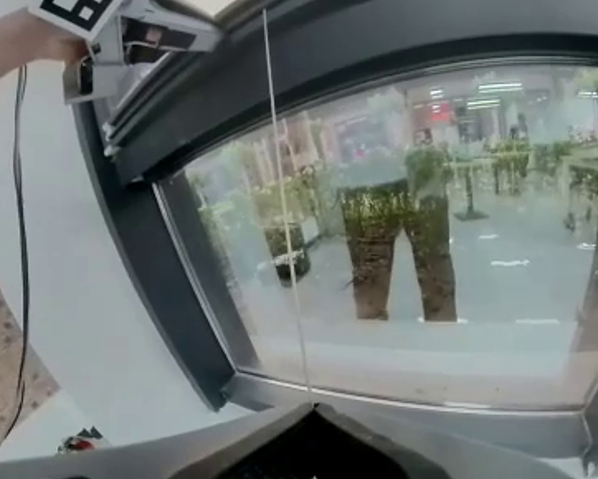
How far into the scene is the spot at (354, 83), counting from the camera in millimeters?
278 mm

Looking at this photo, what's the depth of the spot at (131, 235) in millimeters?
499 mm

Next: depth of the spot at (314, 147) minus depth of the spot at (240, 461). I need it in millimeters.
318 mm

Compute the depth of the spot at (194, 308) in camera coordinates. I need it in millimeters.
594 mm

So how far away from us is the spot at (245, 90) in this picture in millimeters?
291 mm

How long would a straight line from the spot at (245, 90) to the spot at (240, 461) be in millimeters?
345 mm

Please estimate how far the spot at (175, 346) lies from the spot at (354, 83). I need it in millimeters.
623 mm

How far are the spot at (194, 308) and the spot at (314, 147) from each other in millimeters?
475 mm

